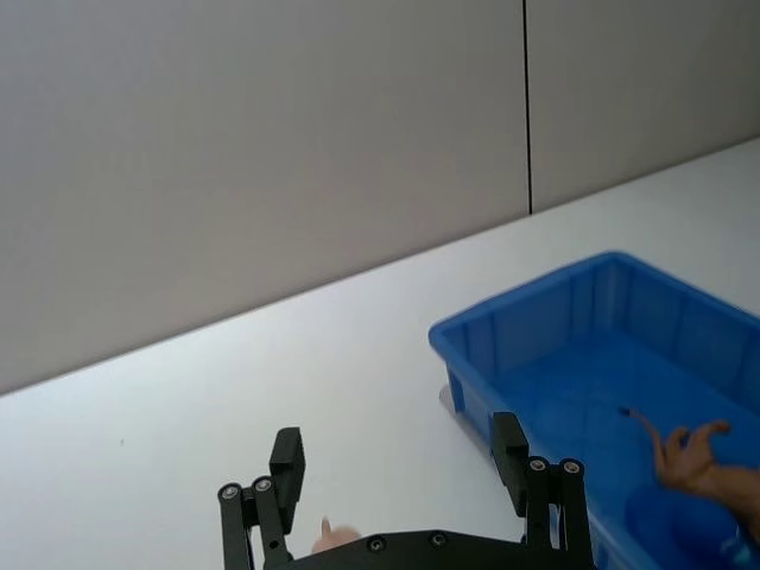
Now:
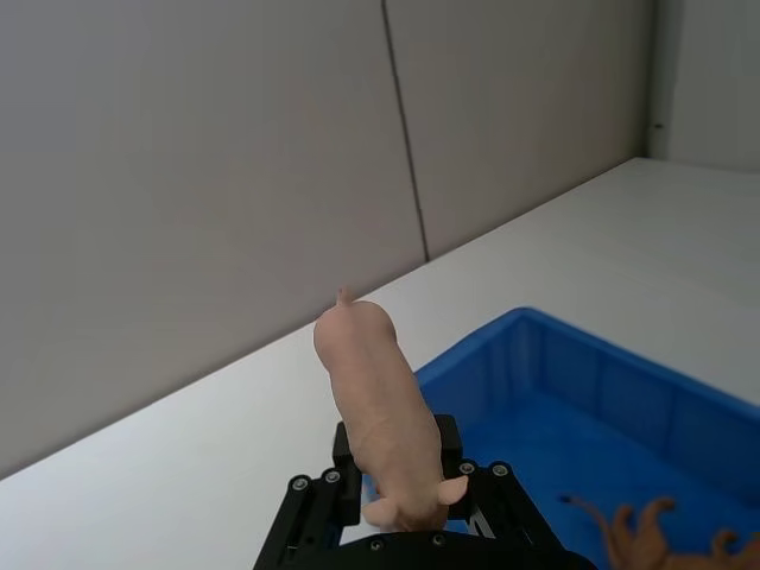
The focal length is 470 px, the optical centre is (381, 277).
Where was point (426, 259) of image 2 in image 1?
[530, 212]
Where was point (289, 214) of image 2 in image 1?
[409, 153]
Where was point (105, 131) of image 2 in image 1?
[270, 66]
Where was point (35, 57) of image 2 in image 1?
[228, 2]
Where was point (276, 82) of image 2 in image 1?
[413, 31]
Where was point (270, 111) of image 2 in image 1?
[404, 57]
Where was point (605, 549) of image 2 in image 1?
[655, 457]
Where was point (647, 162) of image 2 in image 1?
out of view
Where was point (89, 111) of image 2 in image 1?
[261, 48]
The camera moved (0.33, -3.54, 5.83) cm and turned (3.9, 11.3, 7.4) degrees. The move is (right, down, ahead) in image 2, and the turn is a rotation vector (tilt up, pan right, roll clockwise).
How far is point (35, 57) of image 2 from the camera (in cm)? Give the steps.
Same point in image 1: (228, 2)
Lens distortion: small
Without the rotation = (228, 2) rotated by (-3.9, -11.3, -7.4) degrees = (90, 49)
Disparity in x = 90 - 35 = 55 px
Pixels from centre = 90 - 381 = -291 px
Depth = (focal length * move right - pixels from centre * move ahead) / disparity = (470 * 0.33 - (-291) * 5.83) / 55 = (155.1 - (-1696.53)) / 55 = 1851.63 / 55 = 33.7 cm
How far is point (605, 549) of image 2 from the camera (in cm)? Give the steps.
Same point in image 1: (655, 457)
Lens distortion: small
Without the rotation = (655, 457) rotated by (-3.9, -11.3, -7.4) degrees = (568, 447)
Disparity in y = 447 - 549 = -102 px
Pixels from centre = 447 - 277 = 170 px
Depth = (focal length * move down - pixels from centre * move ahead) / disparity = (470 * (-3.54) - 170 * 5.83) / (-102) = (-1663.8 - 991.1) / (-102) = -2654.9 / (-102) = 26.0 cm
